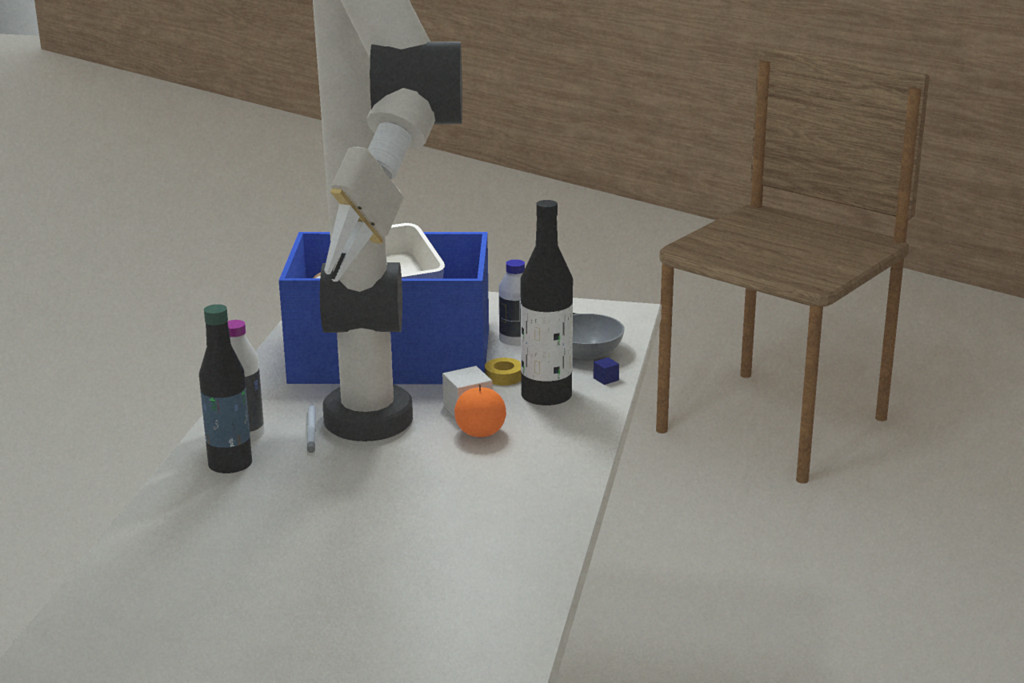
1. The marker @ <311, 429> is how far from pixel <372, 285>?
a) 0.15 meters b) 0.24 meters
b
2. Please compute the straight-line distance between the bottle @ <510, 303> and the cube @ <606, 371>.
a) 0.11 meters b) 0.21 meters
b
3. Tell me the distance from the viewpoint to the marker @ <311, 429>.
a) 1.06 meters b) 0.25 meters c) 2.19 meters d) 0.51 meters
c
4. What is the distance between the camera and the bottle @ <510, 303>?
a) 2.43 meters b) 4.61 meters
a
